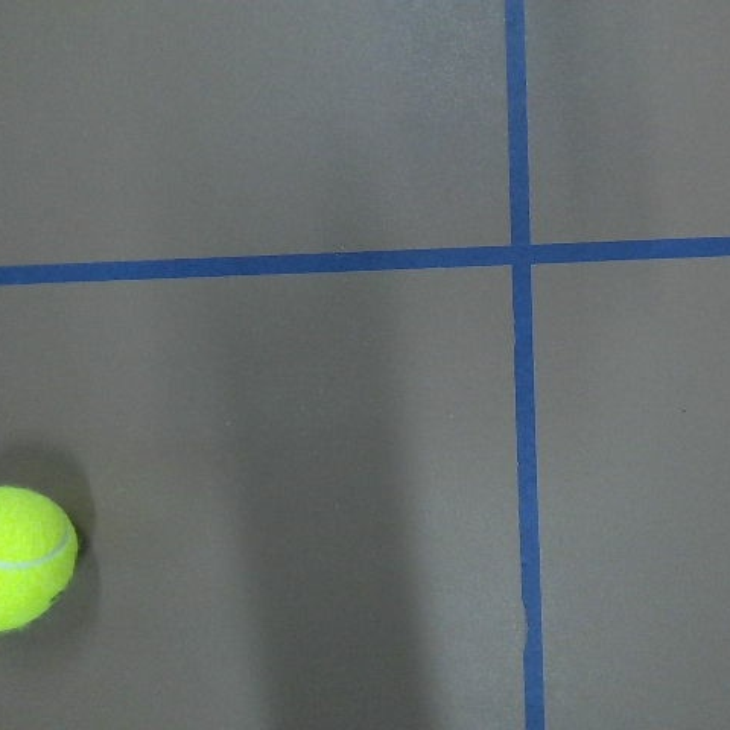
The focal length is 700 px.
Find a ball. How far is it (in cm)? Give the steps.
Location: (23, 540)
Edges: (22, 488), (22, 625)
Span in pixels = 625 − 488 = 137 px
Physical span ≈ 6.4 cm
Distance from the camera = focal length × physical span ÷ span in pixels = 700 × 6.4 ÷ 137 = 32.7 cm
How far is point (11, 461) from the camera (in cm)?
37.6
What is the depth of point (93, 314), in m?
0.38
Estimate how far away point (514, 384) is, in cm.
36.9
